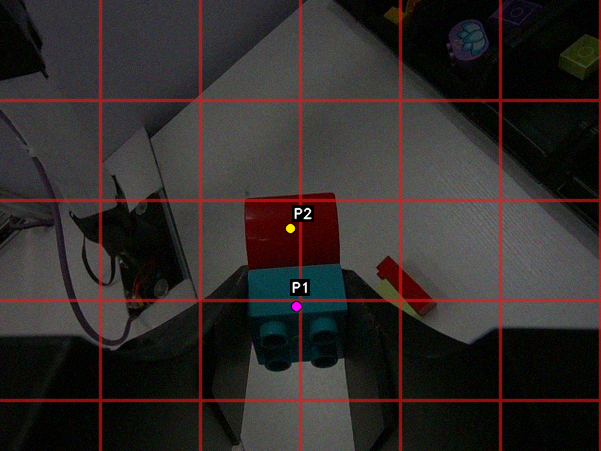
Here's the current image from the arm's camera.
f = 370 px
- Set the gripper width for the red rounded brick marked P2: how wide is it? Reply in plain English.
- The true width of the red rounded brick marked P2 is 32 mm.
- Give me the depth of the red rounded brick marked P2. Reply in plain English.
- The range from the camera to the red rounded brick marked P2 is 125 mm.
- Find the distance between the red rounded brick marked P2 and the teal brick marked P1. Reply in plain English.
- Going straight from the red rounded brick marked P2 to the teal brick marked P1 covers 26 mm.
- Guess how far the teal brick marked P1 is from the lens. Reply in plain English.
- The distance from the camera to the teal brick marked P1 is 116 mm.
